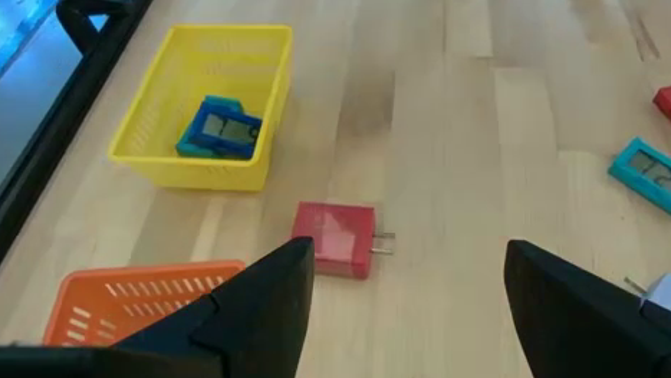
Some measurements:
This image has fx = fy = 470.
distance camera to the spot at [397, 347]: 30 cm
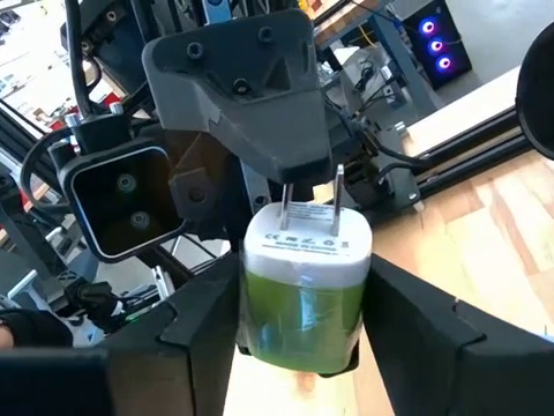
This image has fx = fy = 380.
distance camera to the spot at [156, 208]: 17 cm
